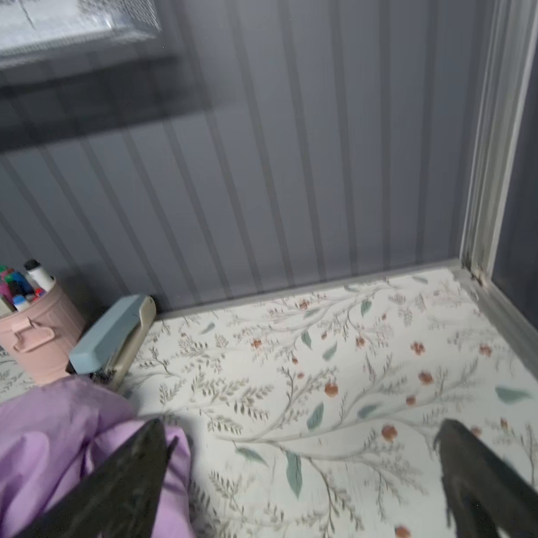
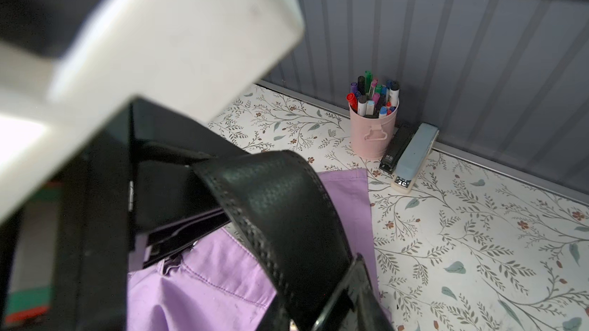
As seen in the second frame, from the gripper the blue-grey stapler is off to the right.
